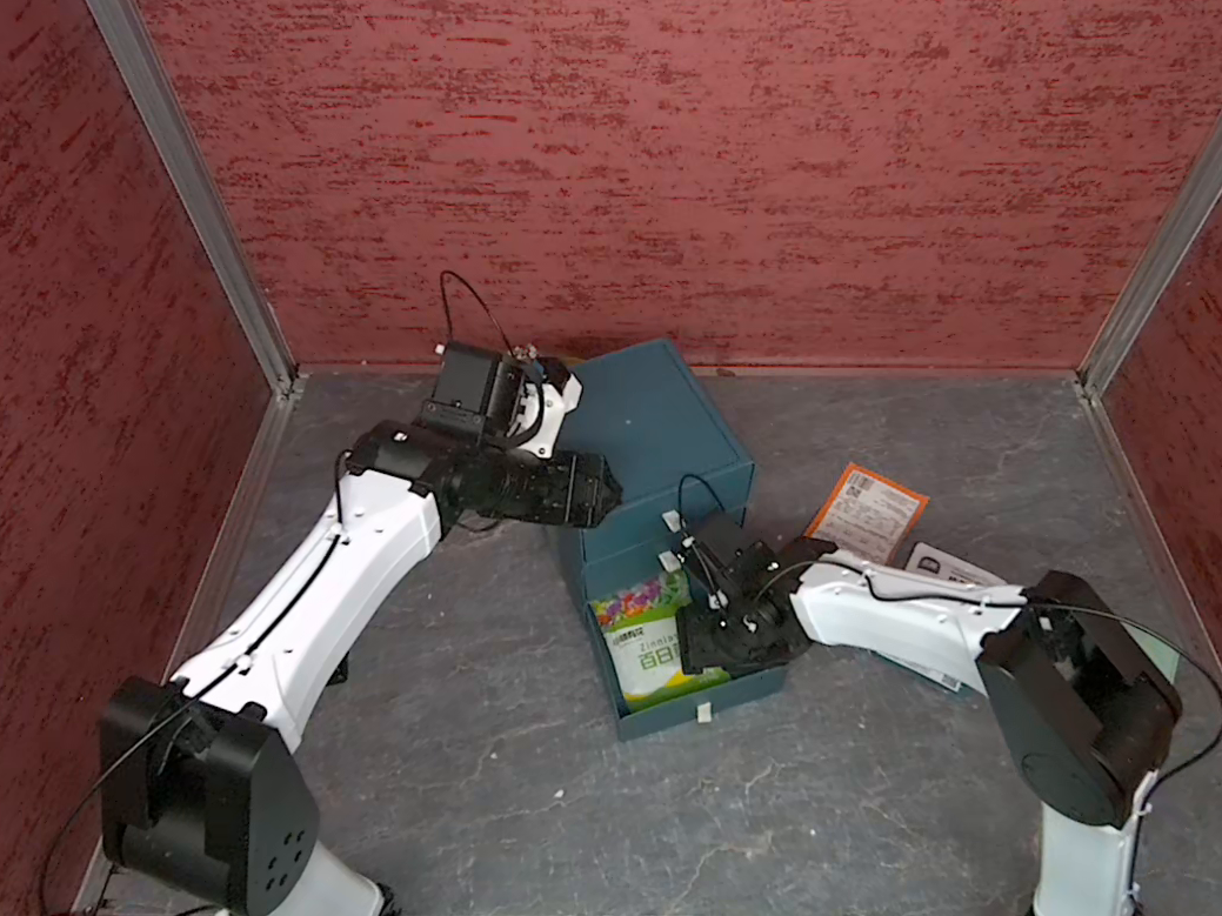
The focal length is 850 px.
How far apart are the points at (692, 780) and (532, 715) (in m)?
0.182
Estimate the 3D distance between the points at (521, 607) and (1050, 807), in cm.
61.2
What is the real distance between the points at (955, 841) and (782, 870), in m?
0.174
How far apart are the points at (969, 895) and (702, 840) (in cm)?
25.6
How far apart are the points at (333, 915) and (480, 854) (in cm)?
24.1
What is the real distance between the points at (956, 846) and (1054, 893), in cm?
20.7
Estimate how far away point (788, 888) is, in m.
0.806
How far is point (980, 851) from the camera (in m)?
0.829
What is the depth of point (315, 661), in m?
0.477
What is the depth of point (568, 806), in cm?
85.1
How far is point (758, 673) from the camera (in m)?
0.866
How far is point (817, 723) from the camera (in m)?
0.910
